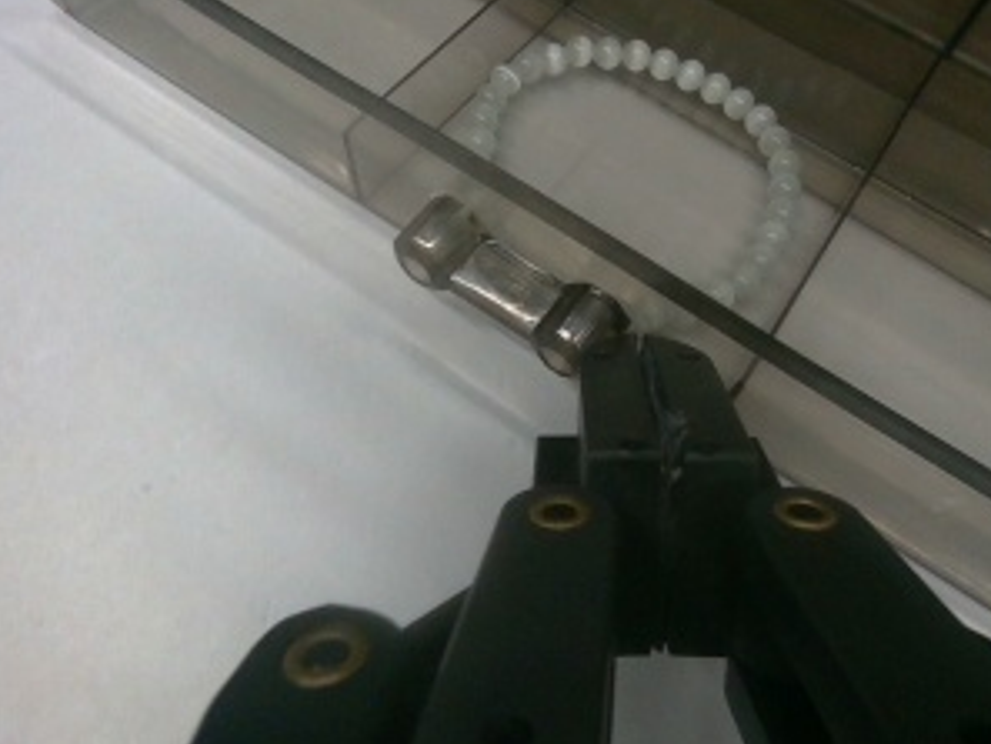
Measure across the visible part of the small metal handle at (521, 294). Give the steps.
Physical span ≈ 3.0 cm
Edge pixels: (411, 223), (596, 342)
Apparent span = √((596 − 411)² + (342 − 223)²) = 220 px
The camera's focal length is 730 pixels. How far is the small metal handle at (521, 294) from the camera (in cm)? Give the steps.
Distance from the camera = focal length × physical span / apparent span = 730 × 3.0 / 220 = 10.0 cm
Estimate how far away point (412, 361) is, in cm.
11.7
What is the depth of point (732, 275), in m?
0.131
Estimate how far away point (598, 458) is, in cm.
7.4
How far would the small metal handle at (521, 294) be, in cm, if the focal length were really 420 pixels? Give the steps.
Distance from the camera = focal length × physical span / apparent span = 420 × 3.0 / 220 = 5.7 cm
